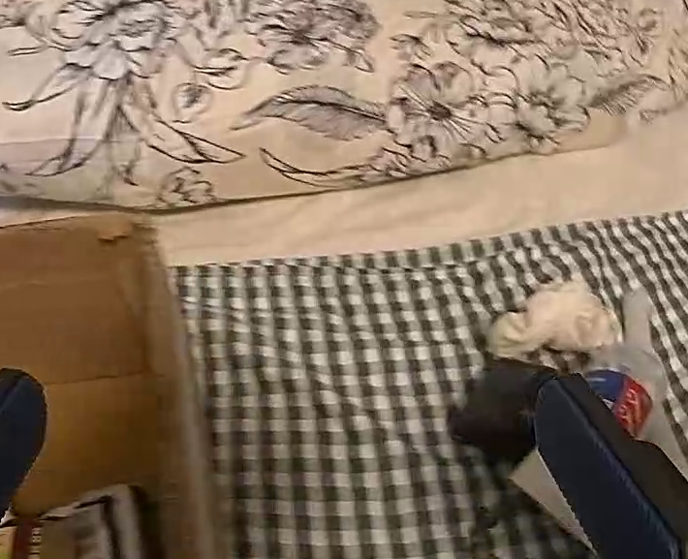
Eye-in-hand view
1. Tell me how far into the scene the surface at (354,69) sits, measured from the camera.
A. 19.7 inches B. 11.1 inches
A.
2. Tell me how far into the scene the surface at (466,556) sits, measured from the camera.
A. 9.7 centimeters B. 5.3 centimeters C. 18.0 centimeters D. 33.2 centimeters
D.
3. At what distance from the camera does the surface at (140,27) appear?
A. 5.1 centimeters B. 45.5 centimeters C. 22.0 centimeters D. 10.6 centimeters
B.
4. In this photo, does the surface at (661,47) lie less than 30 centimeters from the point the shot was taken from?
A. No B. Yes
A.
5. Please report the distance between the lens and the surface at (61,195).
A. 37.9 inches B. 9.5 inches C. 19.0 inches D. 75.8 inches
C.
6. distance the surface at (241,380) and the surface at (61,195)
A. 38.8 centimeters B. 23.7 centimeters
B.
